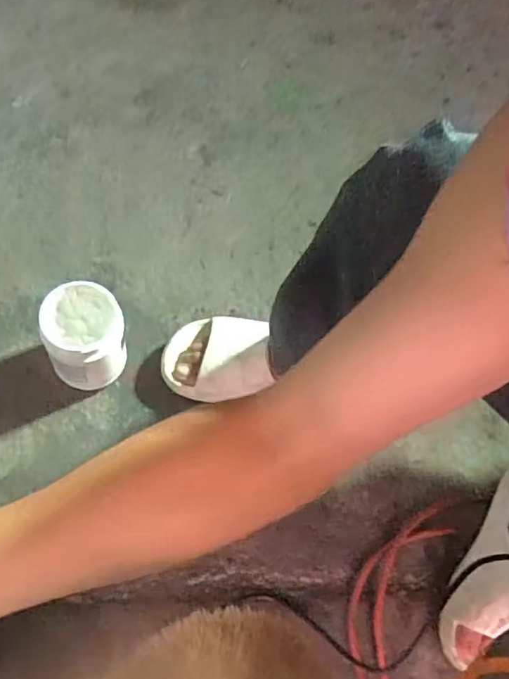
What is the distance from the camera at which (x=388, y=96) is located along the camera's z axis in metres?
1.052

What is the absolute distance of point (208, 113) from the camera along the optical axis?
93.8cm

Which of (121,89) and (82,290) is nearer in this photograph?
(82,290)

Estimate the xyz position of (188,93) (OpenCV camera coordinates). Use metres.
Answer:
(-0.113, -0.400, 0.941)

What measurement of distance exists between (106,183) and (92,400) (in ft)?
1.105

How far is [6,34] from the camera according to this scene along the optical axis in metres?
0.915

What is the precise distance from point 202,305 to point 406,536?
420mm

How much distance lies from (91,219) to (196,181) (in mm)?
174

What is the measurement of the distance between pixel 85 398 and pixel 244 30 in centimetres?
66.2

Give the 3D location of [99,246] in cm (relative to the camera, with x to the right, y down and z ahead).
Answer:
(-23.2, -13.6, 81.8)

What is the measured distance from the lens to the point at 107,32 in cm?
95.6

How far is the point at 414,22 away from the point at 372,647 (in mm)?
1020

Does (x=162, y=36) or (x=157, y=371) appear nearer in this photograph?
(x=157, y=371)

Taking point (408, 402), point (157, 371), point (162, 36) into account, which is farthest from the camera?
point (162, 36)

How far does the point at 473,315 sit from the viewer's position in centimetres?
27.7

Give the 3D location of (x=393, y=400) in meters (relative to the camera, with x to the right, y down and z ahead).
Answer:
(0.072, 0.033, 0.297)

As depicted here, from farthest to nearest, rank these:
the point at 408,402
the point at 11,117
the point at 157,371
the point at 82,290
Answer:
1. the point at 11,117
2. the point at 157,371
3. the point at 82,290
4. the point at 408,402

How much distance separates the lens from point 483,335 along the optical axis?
0.279 m

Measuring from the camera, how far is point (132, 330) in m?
0.779

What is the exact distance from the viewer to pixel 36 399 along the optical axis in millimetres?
719

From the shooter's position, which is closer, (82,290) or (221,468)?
(221,468)

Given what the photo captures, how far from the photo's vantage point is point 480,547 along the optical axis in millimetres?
700

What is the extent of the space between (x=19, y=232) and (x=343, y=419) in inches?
26.27
